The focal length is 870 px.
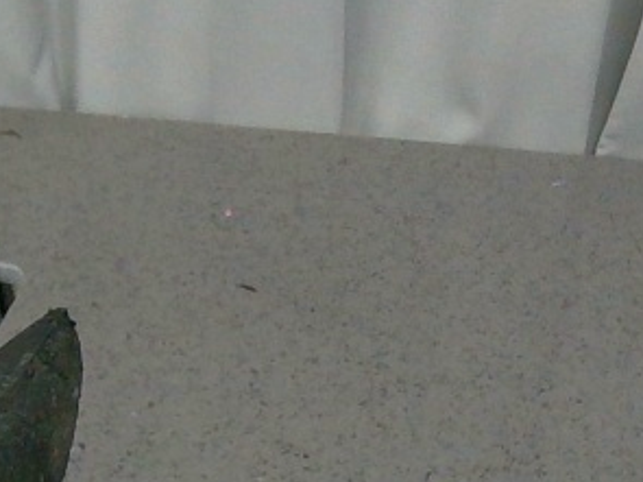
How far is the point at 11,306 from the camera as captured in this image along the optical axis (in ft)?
1.648

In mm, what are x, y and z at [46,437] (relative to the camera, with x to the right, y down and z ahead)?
(-28, 20, 93)

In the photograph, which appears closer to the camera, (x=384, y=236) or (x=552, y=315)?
(x=552, y=315)

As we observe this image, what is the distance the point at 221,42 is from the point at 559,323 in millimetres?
308

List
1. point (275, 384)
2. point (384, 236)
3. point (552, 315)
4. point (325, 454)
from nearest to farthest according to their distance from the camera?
point (325, 454)
point (275, 384)
point (552, 315)
point (384, 236)

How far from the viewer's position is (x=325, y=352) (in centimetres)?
48.3

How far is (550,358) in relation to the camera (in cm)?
48.5

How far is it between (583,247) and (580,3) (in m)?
0.167

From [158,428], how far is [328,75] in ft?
0.987

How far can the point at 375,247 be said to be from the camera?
556mm

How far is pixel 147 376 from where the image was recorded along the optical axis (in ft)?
1.524

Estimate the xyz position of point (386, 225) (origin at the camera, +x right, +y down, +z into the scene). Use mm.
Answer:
(44, -11, 576)

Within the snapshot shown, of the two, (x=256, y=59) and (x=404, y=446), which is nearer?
(x=404, y=446)

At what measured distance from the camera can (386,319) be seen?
1.658ft

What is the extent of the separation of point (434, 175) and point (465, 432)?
23.4 cm

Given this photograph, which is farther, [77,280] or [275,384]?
[77,280]

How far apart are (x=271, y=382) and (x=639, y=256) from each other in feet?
0.859

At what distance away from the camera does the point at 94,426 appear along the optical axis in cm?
43.7

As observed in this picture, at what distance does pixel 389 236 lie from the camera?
56.5 centimetres

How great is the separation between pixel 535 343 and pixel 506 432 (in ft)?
0.230

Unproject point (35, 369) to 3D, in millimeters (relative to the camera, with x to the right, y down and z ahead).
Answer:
(-28, 13, 89)

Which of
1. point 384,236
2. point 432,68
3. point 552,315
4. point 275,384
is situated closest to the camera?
point 275,384

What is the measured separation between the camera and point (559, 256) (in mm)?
558
